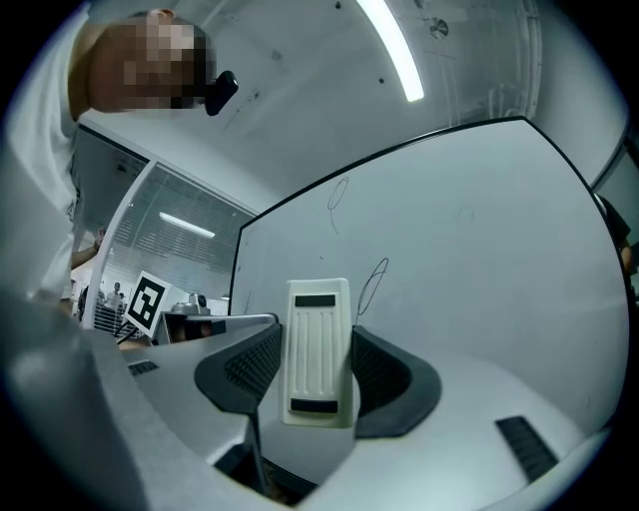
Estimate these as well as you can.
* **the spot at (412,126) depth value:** 164.1 centimeters
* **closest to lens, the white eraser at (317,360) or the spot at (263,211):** The white eraser at (317,360)
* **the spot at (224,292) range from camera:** 109.4 centimeters
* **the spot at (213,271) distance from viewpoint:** 106.0 centimeters
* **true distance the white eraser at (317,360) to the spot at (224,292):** 130.0 centimeters
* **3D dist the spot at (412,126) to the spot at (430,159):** 243.4 centimeters
